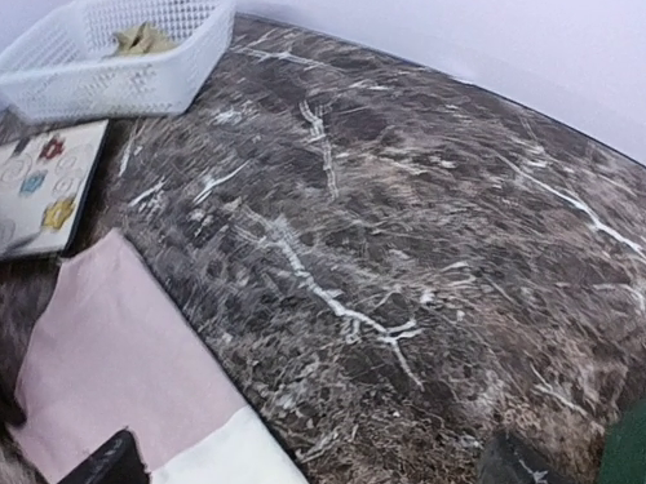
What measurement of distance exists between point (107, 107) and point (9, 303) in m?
0.28

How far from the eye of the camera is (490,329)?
12.78 inches

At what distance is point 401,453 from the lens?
269mm

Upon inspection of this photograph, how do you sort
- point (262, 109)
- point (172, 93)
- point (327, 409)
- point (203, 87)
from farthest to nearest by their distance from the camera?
point (203, 87), point (262, 109), point (172, 93), point (327, 409)

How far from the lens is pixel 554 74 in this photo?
486 mm

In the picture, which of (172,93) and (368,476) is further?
(172,93)

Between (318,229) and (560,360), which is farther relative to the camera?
(318,229)

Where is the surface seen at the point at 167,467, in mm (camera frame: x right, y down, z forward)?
(-106, 154, 262)

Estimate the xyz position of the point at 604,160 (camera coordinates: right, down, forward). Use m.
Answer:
(0.334, -0.098, 0.448)

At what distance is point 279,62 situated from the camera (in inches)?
23.11

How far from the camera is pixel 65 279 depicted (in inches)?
14.42

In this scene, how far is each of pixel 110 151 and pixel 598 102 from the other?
60.8 centimetres

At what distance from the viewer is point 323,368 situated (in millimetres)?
311

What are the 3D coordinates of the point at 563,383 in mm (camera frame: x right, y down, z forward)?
(184, 107, 291)

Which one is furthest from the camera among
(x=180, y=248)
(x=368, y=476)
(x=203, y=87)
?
(x=203, y=87)

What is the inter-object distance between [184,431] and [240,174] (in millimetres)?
259

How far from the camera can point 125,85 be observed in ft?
1.51

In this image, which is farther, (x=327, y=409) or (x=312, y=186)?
(x=312, y=186)

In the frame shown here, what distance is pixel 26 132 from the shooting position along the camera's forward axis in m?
0.53

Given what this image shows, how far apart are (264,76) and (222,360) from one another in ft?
1.30

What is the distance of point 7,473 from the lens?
0.25 meters

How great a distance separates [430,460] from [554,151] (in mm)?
369

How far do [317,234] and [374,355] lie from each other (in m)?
0.12
